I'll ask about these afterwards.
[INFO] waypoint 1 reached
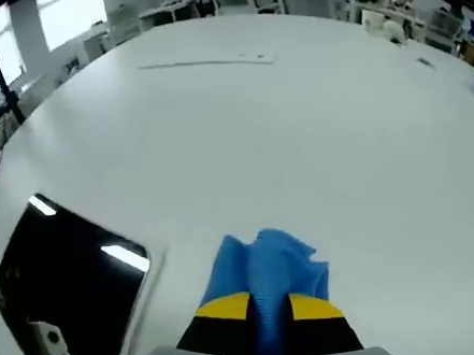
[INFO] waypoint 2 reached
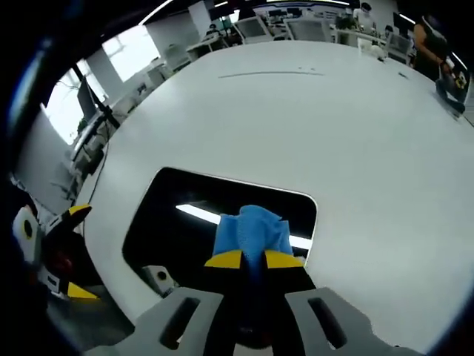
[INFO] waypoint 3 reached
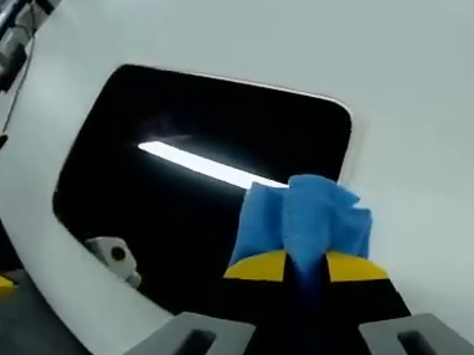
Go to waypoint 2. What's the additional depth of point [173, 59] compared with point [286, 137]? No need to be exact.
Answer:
About 206 centimetres
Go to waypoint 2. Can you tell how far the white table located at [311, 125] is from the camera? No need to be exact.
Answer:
About 20 centimetres
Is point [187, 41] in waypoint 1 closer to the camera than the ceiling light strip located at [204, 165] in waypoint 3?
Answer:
Nope
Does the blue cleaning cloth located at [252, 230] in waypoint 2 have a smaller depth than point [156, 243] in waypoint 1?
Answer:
Yep
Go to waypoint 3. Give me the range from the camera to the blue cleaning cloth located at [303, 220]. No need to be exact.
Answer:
About 11 centimetres
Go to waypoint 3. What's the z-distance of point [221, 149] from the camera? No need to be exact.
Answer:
About 16 centimetres
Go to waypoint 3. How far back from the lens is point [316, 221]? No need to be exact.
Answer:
About 11 centimetres
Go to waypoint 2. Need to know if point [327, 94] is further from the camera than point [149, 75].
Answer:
Nope
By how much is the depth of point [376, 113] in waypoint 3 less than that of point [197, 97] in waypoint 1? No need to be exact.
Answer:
14 centimetres
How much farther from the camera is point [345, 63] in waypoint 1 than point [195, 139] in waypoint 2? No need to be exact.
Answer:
9 centimetres
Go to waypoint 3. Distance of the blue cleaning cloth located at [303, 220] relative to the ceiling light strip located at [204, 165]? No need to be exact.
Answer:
About 8 centimetres
